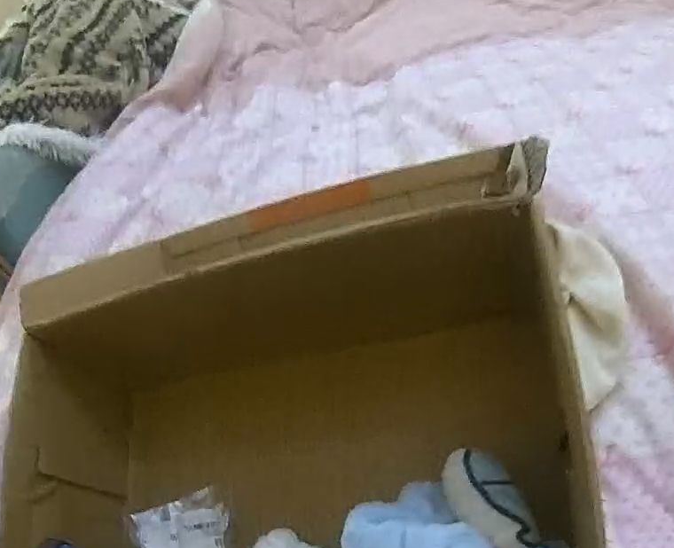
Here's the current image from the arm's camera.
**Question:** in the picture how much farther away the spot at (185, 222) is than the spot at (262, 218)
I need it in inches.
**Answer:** 7.0

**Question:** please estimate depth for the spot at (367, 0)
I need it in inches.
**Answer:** 49.6

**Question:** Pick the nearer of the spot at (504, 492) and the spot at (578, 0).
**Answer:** spot at (504, 492)

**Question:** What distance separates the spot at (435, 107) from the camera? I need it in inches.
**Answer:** 25.2

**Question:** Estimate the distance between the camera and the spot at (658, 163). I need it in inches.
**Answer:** 17.0

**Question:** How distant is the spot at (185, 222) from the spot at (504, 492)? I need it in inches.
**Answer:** 19.2

